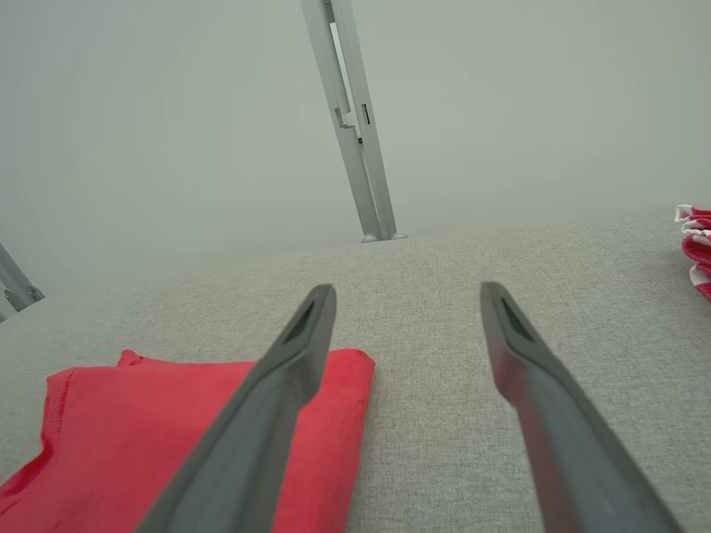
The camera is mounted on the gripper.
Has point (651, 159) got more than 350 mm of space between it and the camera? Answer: Yep.
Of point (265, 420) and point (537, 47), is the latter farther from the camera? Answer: Yep.
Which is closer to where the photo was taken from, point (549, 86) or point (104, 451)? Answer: Point (104, 451).
